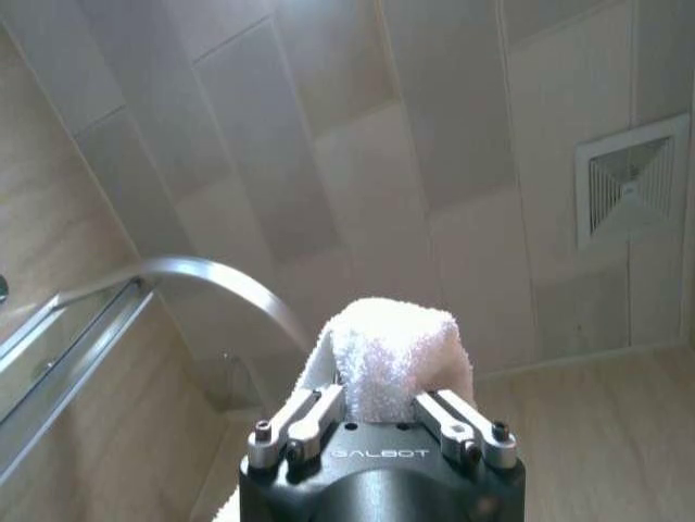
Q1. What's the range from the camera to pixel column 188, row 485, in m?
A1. about 1.48m

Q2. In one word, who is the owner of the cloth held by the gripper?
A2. Unknown

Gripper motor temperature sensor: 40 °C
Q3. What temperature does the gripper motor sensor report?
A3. The gripper motor sensor reports 40 °C.

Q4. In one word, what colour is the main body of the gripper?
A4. Black

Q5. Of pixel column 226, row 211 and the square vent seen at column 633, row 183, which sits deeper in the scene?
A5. pixel column 226, row 211

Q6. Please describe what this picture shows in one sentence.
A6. A robotic gripper holds a fluffy cloth beneath a panelled ceiling with a vent, with a curved metal rail visible to the left.

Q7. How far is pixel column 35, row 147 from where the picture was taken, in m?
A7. about 1.27m

